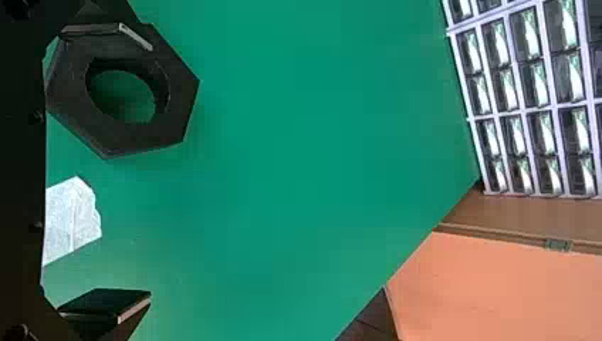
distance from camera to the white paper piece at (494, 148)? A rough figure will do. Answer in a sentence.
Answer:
The white paper piece at (494, 148) sits about 0.57 m away.
